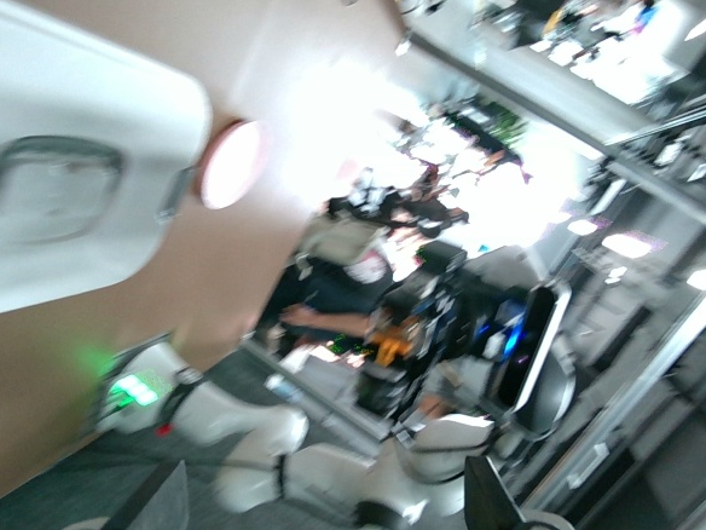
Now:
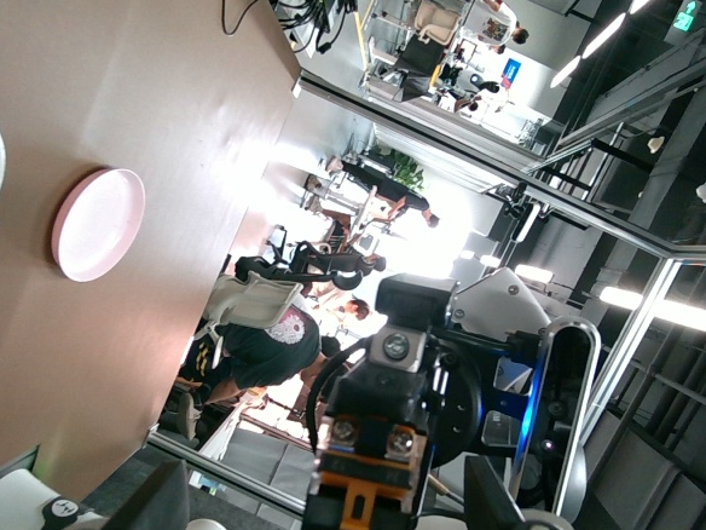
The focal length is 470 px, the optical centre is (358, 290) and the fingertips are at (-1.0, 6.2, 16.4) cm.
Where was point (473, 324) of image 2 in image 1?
[488, 278]
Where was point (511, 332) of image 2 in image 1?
[510, 286]
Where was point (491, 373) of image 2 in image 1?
[494, 311]
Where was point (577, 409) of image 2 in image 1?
[539, 340]
